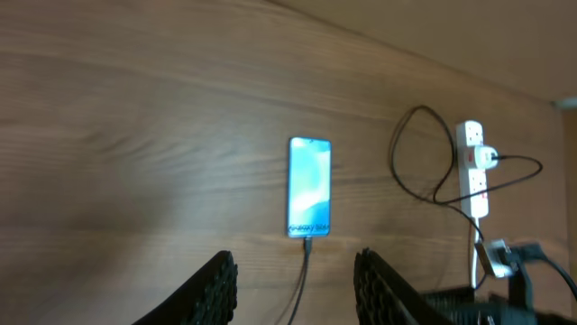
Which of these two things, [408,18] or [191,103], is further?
[408,18]

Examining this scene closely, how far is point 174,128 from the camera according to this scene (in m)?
0.404

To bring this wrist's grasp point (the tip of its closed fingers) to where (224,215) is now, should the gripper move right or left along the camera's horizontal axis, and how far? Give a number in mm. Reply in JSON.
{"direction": "left", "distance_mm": 93}

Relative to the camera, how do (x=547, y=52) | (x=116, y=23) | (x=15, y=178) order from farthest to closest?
(x=547, y=52), (x=116, y=23), (x=15, y=178)

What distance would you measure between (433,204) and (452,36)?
0.328 meters

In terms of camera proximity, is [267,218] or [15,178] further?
[267,218]

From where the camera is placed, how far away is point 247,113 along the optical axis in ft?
1.476

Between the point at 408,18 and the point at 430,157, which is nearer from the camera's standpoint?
the point at 408,18

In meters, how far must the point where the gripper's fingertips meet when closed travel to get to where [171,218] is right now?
0.339

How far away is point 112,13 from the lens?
38.4 centimetres

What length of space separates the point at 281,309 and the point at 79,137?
36.5 cm

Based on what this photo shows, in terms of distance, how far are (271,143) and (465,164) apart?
0.429 meters

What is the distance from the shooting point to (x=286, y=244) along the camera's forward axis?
45.8 centimetres

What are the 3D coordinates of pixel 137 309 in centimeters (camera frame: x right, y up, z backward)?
(-19.2, -18.5, -36.8)

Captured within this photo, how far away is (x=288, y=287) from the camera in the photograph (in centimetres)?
45.3

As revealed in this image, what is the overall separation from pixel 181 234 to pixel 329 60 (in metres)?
0.375

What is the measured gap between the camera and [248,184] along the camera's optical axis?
440 mm

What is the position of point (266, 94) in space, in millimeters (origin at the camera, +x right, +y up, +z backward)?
(-36, 109, -466)

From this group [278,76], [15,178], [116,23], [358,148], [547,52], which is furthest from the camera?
[547,52]

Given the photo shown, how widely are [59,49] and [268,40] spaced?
282 mm

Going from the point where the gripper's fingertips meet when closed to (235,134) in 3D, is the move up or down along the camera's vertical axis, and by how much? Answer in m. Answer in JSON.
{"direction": "up", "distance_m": 0.077}

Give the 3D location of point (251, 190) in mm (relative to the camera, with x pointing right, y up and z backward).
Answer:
(-56, -42, -442)

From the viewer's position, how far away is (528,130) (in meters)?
0.774

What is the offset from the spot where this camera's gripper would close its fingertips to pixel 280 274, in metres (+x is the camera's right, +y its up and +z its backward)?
(-0.012, -0.138, -0.355)

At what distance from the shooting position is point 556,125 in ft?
2.747

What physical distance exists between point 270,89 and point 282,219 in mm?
207

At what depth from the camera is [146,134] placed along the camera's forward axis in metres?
0.389
